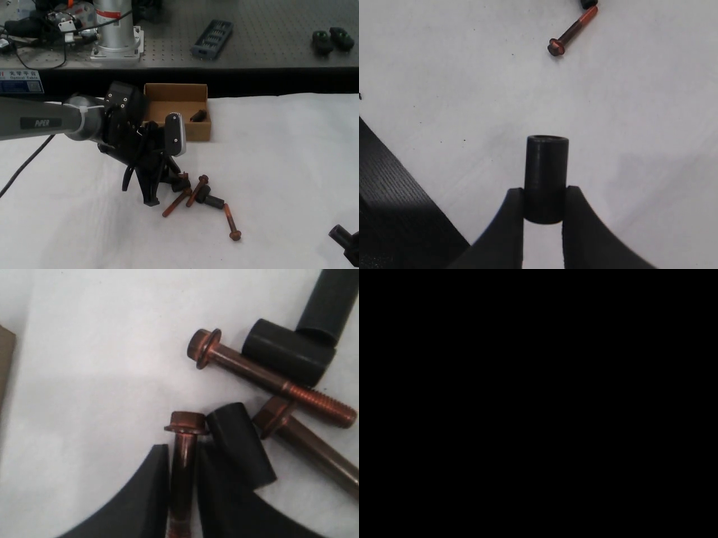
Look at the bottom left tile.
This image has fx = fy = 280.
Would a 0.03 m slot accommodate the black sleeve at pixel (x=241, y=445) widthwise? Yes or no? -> yes
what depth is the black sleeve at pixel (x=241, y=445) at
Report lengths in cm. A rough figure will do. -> ~10 cm
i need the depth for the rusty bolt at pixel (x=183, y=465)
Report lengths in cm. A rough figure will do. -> ~11 cm
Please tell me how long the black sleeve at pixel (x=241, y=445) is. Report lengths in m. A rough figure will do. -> ~0.03 m
